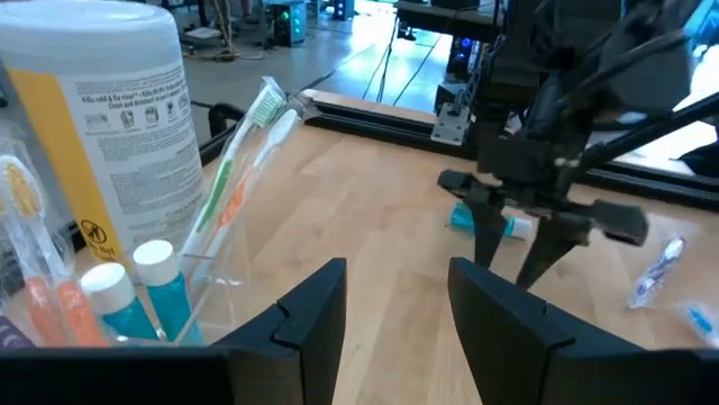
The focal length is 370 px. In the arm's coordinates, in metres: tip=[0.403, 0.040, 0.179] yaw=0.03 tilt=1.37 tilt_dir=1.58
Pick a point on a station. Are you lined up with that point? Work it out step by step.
Station: pixel (396, 315)
Going straight down, the gripper lands: below the image
Gap right in the image ≈ 0.035 m
Gap up in the image ≈ 0.139 m
Image right, in the arm's axes = (cos(yaw), sin(yaw)) = (cos(0.03), sin(0.03)) = (1.000, 0.030)
Image up, in the arm's axes = (-sin(yaw), cos(yaw)) = (-0.030, 1.000)
Move = gap right · image right + gap up · image up = 0.035 · (1.000, 0.030) + 0.139 · (-0.030, 1.000) = (0.031, 0.140) m
Goal = tip + move = (0.403, 0.040) + (0.031, 0.140) = (0.434, 0.180) m
Distance to move = √(0.031² + 0.140²) = 0.143 m
Lined up (within 0.02 m)? 0.143 ≥ 0.02, so no
